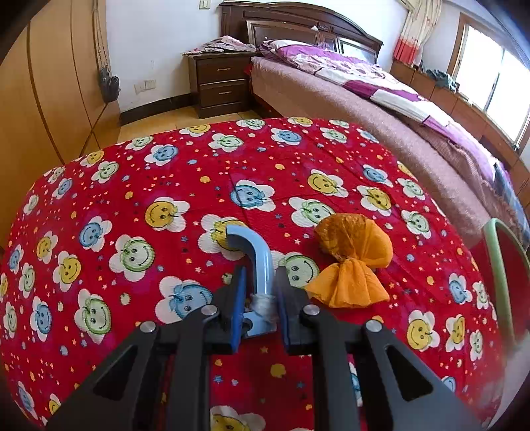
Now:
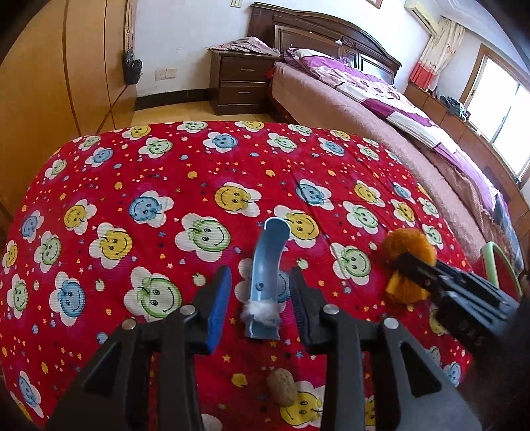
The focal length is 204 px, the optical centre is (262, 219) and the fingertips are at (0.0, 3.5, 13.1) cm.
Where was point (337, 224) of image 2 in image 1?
[276, 227]
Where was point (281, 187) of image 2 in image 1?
[214, 193]
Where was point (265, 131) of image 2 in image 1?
[209, 133]
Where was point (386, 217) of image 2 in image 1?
[349, 209]
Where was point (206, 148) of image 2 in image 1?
[146, 164]
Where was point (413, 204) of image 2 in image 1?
[389, 188]
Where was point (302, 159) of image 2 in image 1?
[245, 157]
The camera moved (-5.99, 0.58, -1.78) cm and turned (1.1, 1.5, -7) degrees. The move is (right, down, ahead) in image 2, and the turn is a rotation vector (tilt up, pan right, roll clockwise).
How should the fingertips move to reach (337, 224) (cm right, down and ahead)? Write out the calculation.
Match in image 1: (276, 227)
Lens distortion: small
With the camera's turn undone = (276, 227) rotated by (-1.1, -1.5, 7) degrees = (269, 232)
Parallax in x = 269 − 337 = -68 px
Pixels from centre = 269 − 262 = 7 px
Depth = (focal length × move right − pixels from centre × move ahead) / parallax = (204 × (-5.99) − 7 × (-1.78)) / (-68) = (-1221.96 − (-12.46)) / (-68) = -1209.5 / (-68) = 17.8 cm
Right of the camera ≈ 6.8 cm
Down from the camera ≈ 0.5 cm
Offset = (right, down, depth) − fingertips = (6.8, 0.5, 17.8) − (0.0, 3.5, 13.1) = (6.8, -3.0, 4.7) cm
If I closed now, would that point be between the fingertips? no
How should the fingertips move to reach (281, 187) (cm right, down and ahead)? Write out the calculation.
Match in image 1: (214, 193)
Lens distortion: small
With the camera's turn undone = (214, 193) rotated by (-1.1, -1.5, 7) degrees = (212, 191)
Parallax in x = 212 − 281 = -69 px
Pixels from centre = 212 − 262 = -50 px
Depth = (focal length × move right − pixels from centre × move ahead) / parallax = (204 × (-5.99) − (-50) × (-1.78)) / (-69) = (-1221.96 − 89) / (-69) = -1310.96 / (-69) = 19.0 cm
Right of the camera = (x − centre x) × depth / focal length = (281 − 262) × 19.0 / 204 = 1.8 cm
Down from the camera = (y − centre y) × depth / focal length = (187 − 219) × 19.0 / 204 = -3.0 cm
Offset = (right, down, depth) − fingertips = (1.8, -3.0, 19.0) − (0.0, 3.5, 13.1) = (1.8, -6.5, 5.9) cm
If I closed now, would that point be between the fingertips? no
